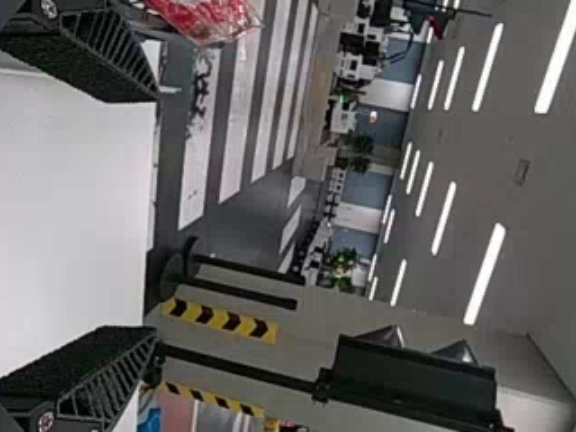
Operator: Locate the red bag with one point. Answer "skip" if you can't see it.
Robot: [211, 17]
